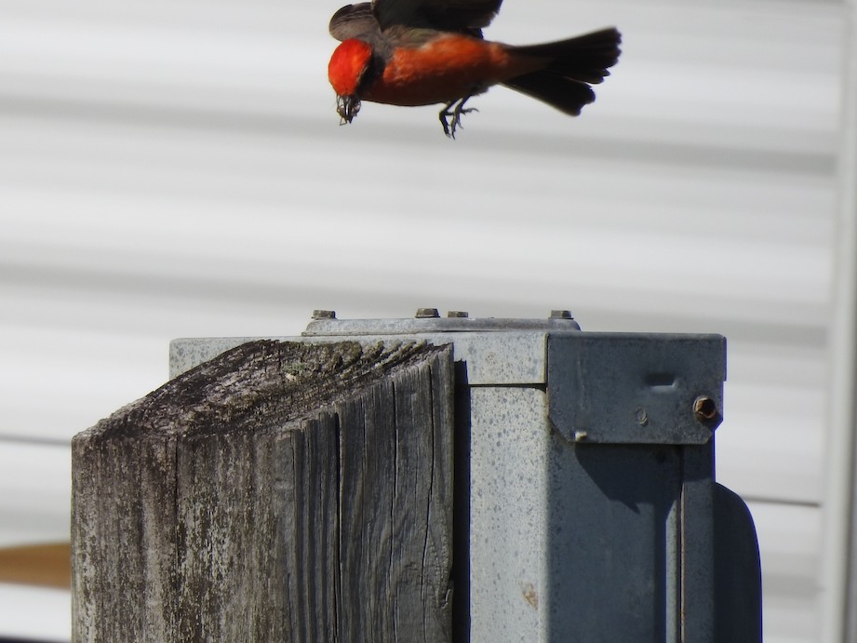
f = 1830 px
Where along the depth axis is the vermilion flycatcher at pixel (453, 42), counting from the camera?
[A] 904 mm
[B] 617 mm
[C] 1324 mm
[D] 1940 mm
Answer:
[A] 904 mm
